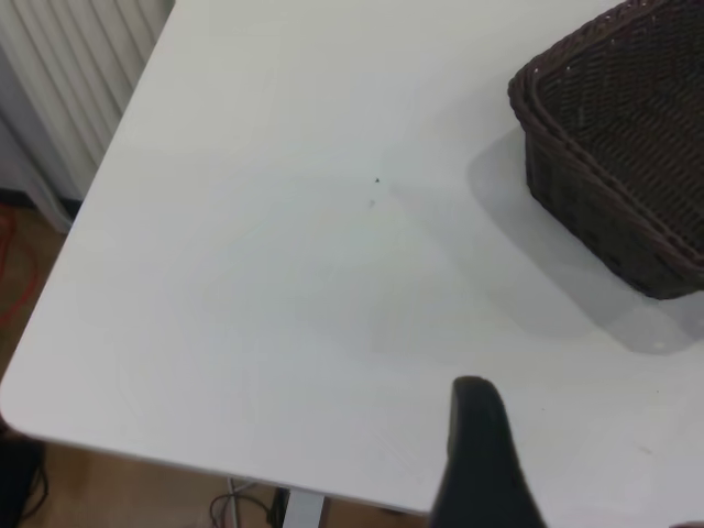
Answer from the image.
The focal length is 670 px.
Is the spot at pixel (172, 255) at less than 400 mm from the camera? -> no
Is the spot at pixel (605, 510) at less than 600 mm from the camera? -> yes
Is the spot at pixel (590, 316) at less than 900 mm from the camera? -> yes
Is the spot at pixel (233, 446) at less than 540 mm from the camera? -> yes
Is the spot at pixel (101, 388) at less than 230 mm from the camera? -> no
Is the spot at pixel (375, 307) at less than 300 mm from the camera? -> no
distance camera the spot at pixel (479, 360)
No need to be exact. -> 445 mm
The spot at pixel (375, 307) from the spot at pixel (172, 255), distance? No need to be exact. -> 153 mm
